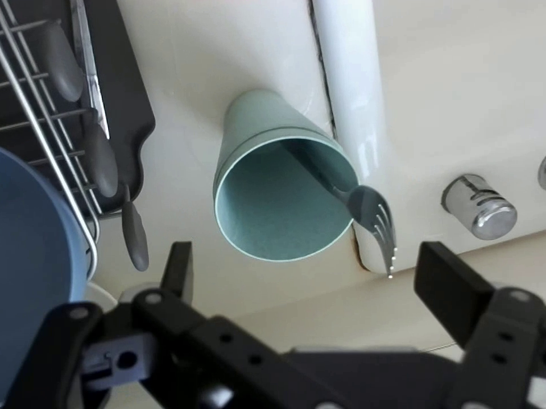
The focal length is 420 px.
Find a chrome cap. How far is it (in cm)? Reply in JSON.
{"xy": [480, 210], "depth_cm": 37.2}
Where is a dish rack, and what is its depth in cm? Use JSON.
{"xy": [23, 103], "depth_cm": 22.9}
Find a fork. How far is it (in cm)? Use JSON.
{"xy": [366, 207], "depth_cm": 24.0}
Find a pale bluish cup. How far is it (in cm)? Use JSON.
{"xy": [284, 210], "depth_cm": 30.2}
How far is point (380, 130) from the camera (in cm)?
37.1
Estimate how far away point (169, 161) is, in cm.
38.1
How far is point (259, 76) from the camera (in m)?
0.348
